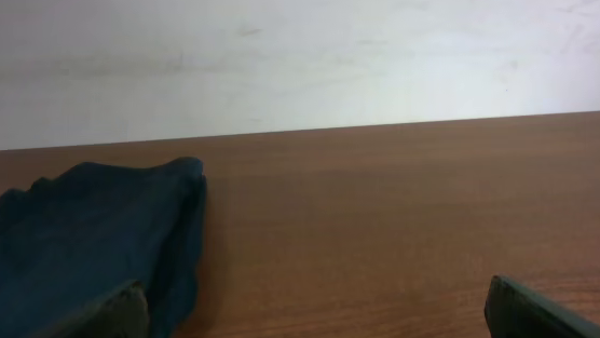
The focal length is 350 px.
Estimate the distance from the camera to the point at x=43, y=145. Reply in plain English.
Approximately 61.5 cm.

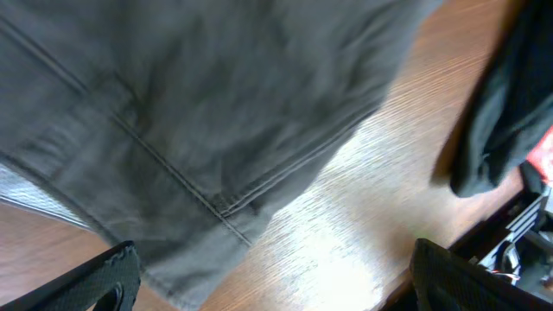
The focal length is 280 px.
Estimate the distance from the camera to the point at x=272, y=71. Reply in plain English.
Approximately 15.9 cm.

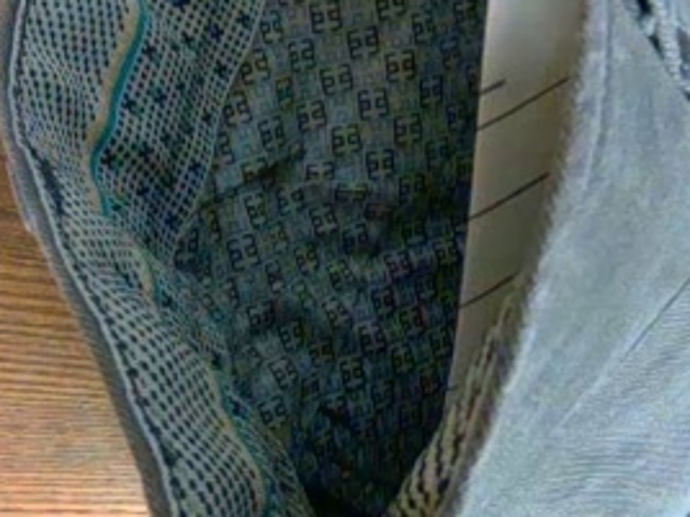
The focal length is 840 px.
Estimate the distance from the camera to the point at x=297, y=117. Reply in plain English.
Approximately 16.4 cm.

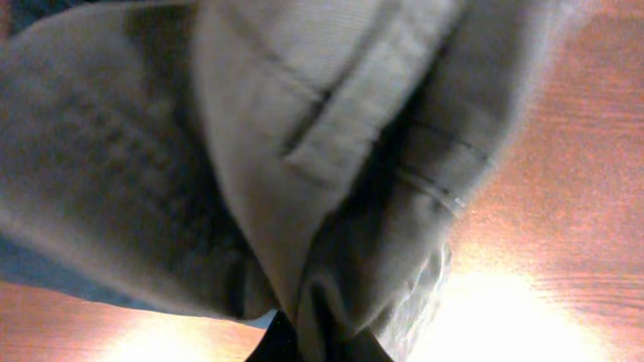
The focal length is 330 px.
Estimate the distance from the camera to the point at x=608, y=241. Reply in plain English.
Approximately 30.5 cm.

